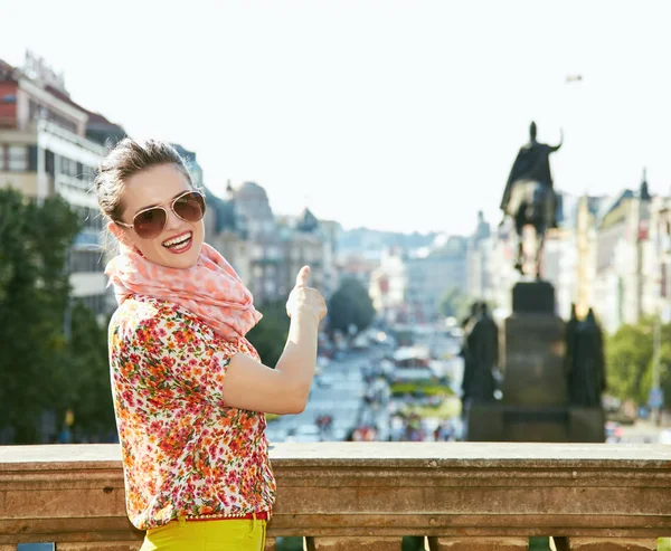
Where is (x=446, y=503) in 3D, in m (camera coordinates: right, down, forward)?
(0.40, 0.81, 4.06)

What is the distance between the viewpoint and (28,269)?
29.3 m

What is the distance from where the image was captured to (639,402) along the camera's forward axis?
59875 millimetres

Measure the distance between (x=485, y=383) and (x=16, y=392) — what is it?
1775cm

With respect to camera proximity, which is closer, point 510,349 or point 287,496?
point 287,496

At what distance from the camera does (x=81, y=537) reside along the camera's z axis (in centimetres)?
403

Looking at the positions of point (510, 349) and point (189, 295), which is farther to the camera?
point (510, 349)

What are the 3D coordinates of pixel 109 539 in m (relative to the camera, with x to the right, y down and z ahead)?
(-0.80, 0.93, 4.04)

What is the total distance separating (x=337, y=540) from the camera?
4.07 meters

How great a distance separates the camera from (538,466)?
406 cm

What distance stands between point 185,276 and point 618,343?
60.8m

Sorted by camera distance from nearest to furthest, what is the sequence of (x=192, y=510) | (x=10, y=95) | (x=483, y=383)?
(x=192, y=510) < (x=483, y=383) < (x=10, y=95)

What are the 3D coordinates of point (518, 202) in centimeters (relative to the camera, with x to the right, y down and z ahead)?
(248, -99, 1548)

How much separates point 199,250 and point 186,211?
13cm

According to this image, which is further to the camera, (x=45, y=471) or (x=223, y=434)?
(x=45, y=471)

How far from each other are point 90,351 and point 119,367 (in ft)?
113

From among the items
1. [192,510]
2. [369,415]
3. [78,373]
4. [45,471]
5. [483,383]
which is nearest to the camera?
[192,510]

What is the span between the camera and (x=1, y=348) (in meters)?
29.6

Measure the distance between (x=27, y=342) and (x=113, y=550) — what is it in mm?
26569

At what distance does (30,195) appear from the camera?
4925 centimetres

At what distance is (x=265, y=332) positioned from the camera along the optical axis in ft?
200

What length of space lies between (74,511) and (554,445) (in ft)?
5.93

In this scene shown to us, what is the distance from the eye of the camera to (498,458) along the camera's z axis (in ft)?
13.3
